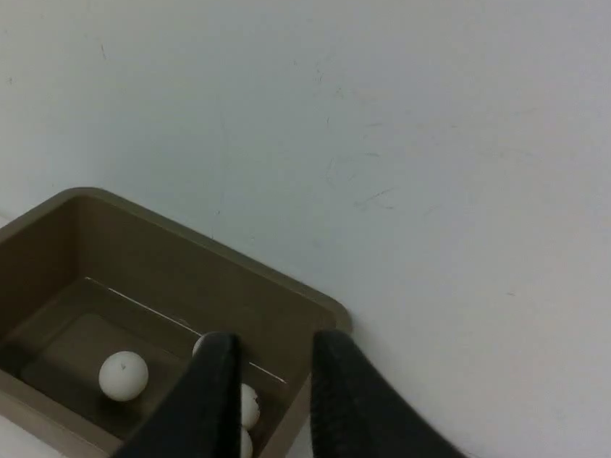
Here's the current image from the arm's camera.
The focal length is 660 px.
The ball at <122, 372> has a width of 4 cm.
